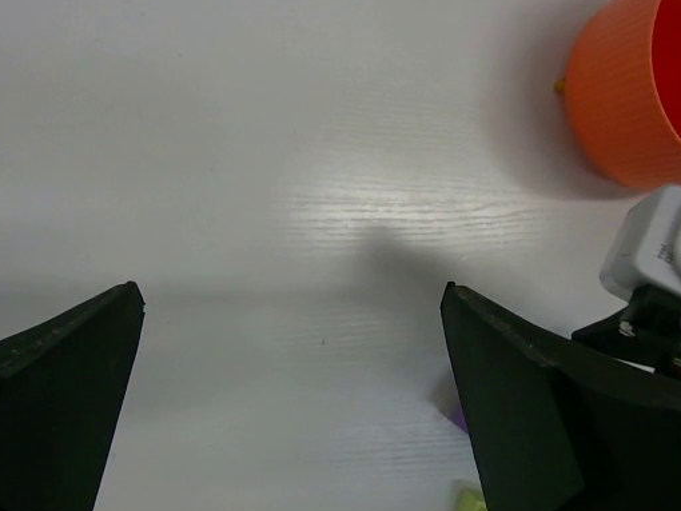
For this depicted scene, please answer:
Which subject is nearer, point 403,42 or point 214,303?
point 214,303

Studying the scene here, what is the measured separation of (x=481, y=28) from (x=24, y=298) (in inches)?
13.78

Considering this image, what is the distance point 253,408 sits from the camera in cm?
33.8

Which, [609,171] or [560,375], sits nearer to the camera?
[560,375]

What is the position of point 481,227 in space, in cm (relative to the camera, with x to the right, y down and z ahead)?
(9.9, -2.0, 37.3)

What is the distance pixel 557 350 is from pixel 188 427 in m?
0.28

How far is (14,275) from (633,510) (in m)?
0.33

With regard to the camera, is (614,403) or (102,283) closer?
(614,403)

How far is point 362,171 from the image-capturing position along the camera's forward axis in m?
0.35

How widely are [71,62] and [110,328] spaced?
0.25 m

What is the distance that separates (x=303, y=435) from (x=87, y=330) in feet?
0.84

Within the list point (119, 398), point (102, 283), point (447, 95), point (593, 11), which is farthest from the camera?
point (593, 11)

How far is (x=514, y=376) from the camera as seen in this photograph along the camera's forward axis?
101 mm

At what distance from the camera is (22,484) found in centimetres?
8.8

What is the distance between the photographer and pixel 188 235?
32.5cm

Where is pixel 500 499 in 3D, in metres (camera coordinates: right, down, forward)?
(0.033, 0.050, 0.111)

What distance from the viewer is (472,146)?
14.53 inches

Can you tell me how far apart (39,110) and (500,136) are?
30.4 centimetres

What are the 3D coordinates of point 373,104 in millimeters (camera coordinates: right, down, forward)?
(22, -102, 351)

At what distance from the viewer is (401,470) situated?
0.36 m

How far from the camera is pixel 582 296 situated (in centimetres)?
39.4

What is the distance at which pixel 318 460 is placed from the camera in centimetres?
35.0

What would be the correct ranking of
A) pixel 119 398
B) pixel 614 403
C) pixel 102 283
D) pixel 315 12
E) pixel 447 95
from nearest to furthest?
pixel 614 403 → pixel 119 398 → pixel 102 283 → pixel 315 12 → pixel 447 95
